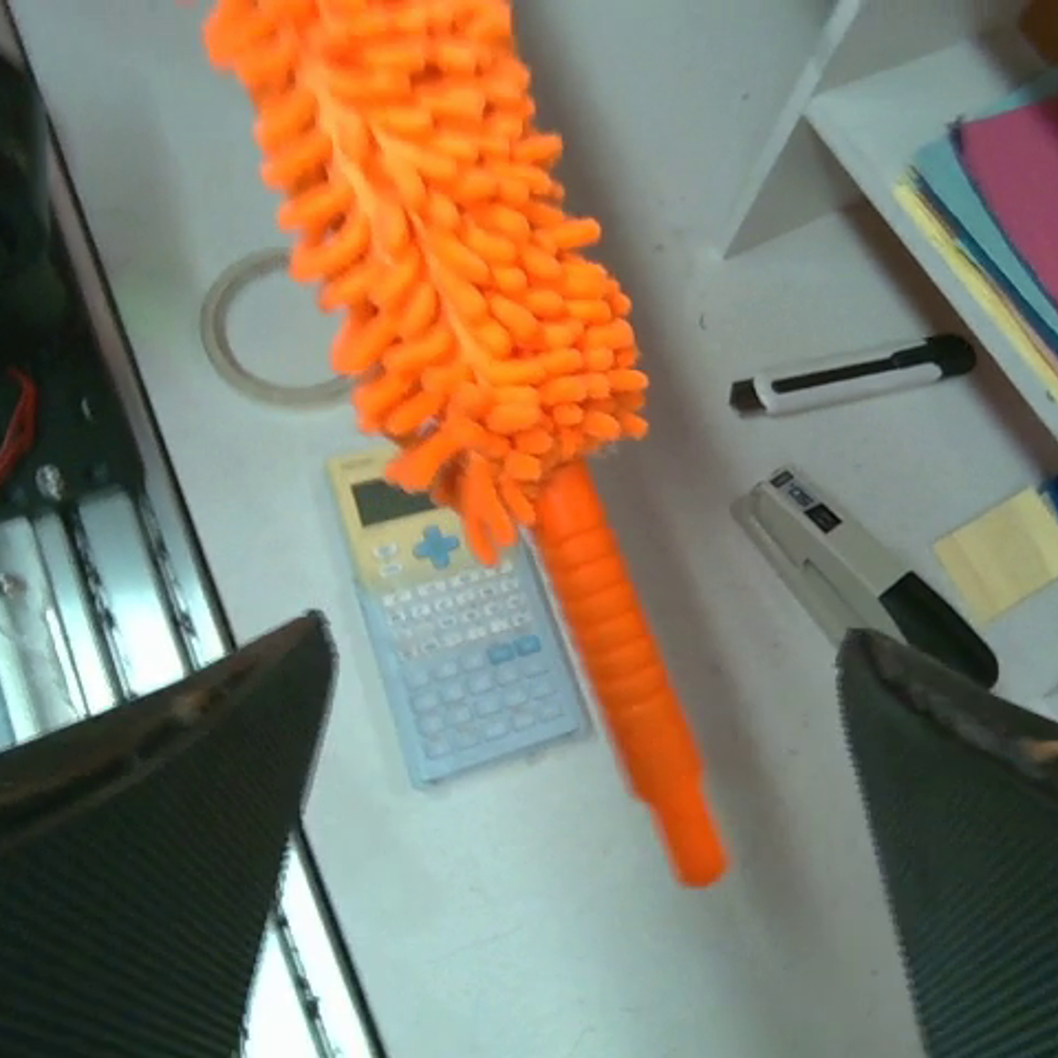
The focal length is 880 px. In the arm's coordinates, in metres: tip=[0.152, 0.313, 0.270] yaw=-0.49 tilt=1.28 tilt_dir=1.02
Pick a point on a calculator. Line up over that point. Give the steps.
Calculator: at (472, 655)
Where the gripper would land: (475, 801)
Gap right in the picture ≈ -0.007 m
Gap up in the picture ≈ 0.061 m
Picture right, in the arm's axes = (cos(yaw), sin(yaw)) = (cos(-0.49), sin(-0.49)) = (0.882, -0.471)
Picture up, in the arm's axes = (-sin(yaw), cos(yaw)) = (0.471, 0.882)
Move = gap right × picture right + gap up × picture up = -0.007 × (0.882, -0.471) + 0.061 × (0.471, 0.882) = (0.023, 0.057) m
Target = tip + move = (0.152, 0.313) + (0.023, 0.057) = (0.175, 0.370) m
Distance to move = √(0.023² + 0.057²) = 0.061 m
Already lined up (within 0.02 m)? 0.061 ≥ 0.02, so no
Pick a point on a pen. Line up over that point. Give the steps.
Pen: at (834, 380)
Where the gripper would land: (475, 801)
Gap right in the picture ≈ 0.188 m
Gap up in the picture ≈ 0.236 m
Picture right, in the arm's axes = (cos(yaw), sin(yaw)) = (cos(-0.49), sin(-0.49)) = (0.882, -0.471)
Picture up, in the arm's axes = (-sin(yaw), cos(yaw)) = (0.471, 0.882)
Move = gap right × picture right + gap up × picture up = 0.188 × (0.882, -0.471) + 0.236 × (0.471, 0.882) = (0.277, 0.120) m
Target = tip + move = (0.152, 0.313) + (0.277, 0.120) = (0.429, 0.433) m
Distance to move = √(0.277² + 0.120²) = 0.302 m
Already lined up (within 0.02 m)? 0.302 ≥ 0.02, so no
